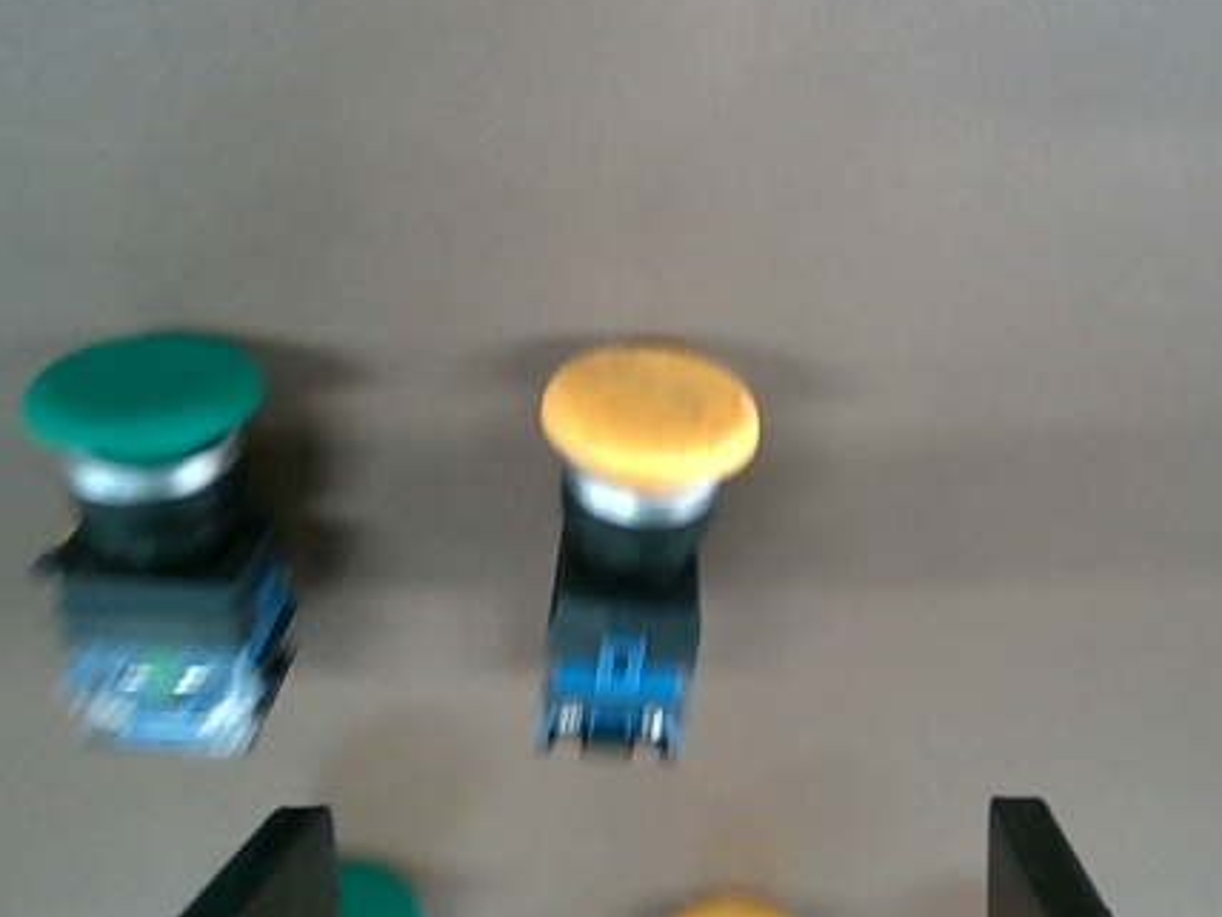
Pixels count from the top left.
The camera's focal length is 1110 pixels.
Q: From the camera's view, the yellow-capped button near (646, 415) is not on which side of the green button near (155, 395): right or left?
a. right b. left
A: b
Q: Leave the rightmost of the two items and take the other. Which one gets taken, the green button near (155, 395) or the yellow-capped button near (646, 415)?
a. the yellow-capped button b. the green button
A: b
